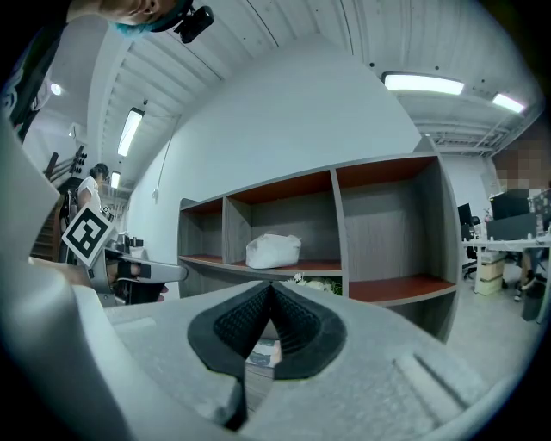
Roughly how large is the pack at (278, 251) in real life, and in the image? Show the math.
Physical size ≈ 12.8 cm
Opposite edges: (246, 251), (299, 251)
Apparent size = 299 - 246 = 53 px
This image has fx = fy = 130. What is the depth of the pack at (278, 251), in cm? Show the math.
Distance = focal length * physical size / apparent size = 130 * 12.8 / 53 = 31.4 cm
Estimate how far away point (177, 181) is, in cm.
82.4
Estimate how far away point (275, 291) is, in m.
0.10
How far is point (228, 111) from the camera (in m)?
0.68
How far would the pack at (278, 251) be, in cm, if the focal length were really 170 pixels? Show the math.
Distance = focal length * physical size / apparent size = 170 * 12.8 / 53 = 41.1 cm
